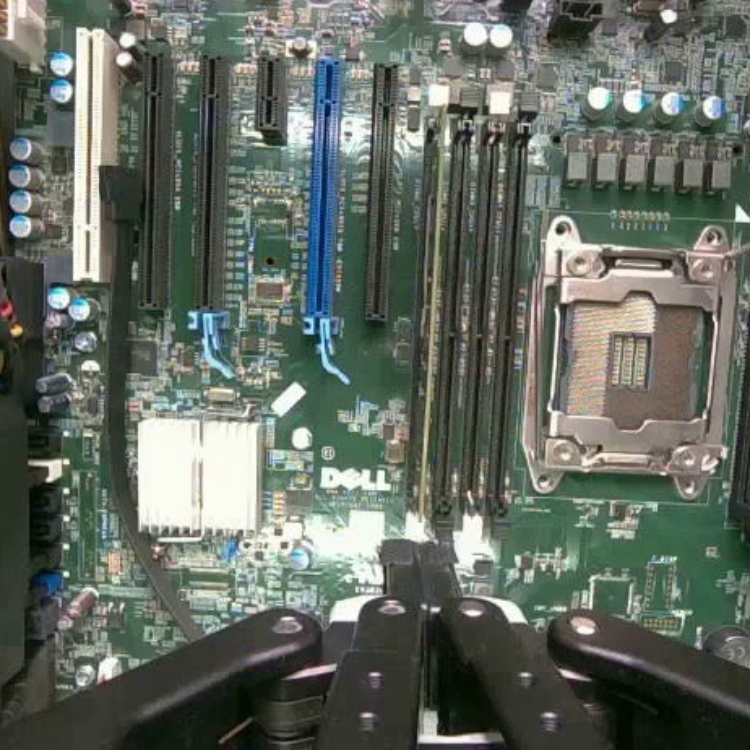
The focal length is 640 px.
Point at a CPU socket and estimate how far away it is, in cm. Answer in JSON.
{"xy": [629, 351], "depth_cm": 23.8}
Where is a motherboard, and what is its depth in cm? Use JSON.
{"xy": [443, 304], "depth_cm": 23.7}
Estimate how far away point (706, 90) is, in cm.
23.3
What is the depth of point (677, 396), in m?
0.239
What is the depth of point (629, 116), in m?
0.231
